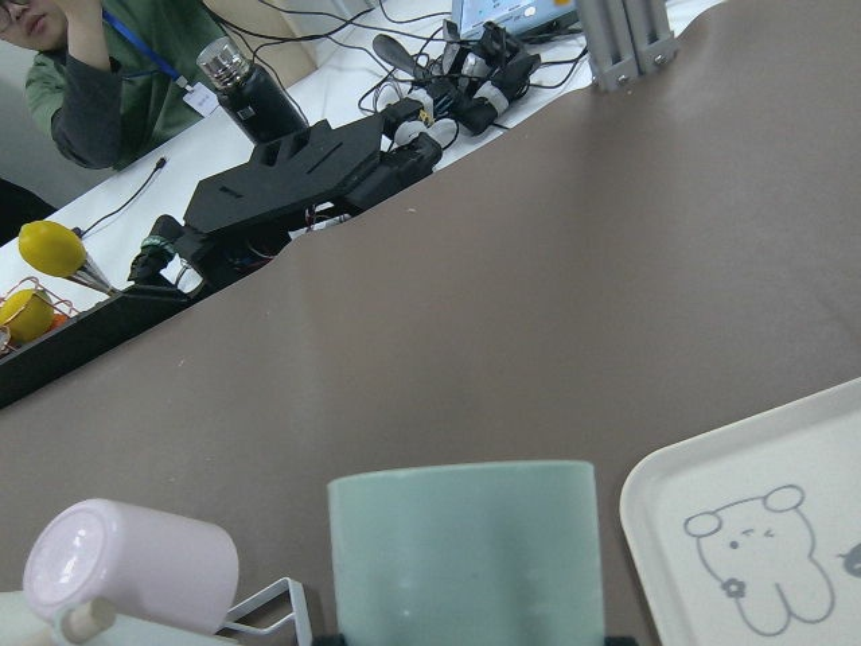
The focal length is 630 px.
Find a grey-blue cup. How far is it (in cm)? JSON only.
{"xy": [459, 555], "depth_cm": 11.9}
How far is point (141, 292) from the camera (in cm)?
66.5
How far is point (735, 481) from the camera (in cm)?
32.9
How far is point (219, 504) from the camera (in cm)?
49.2
